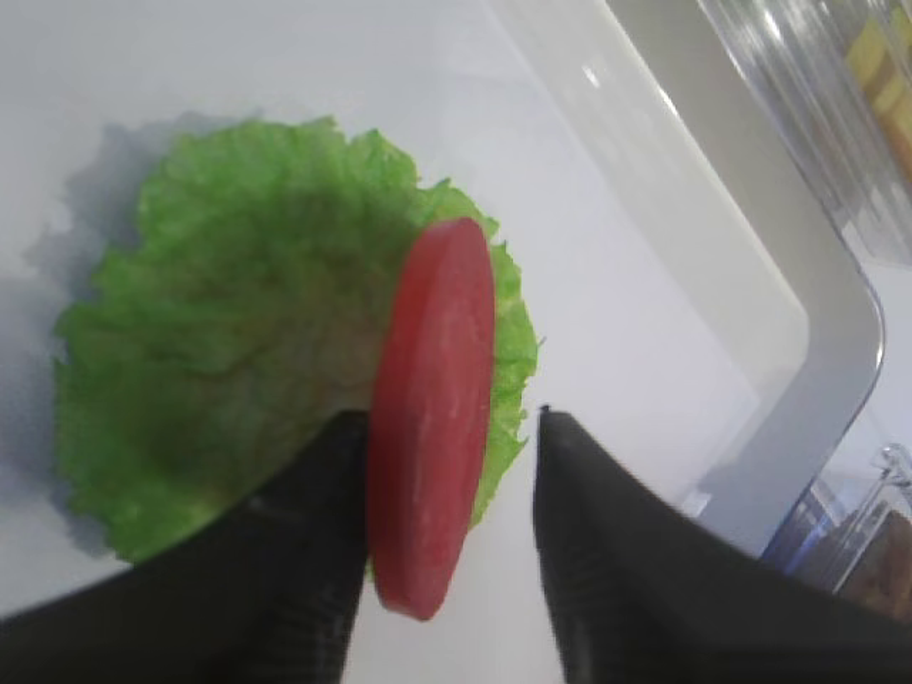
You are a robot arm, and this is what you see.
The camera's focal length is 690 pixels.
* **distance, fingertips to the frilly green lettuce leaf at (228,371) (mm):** 66
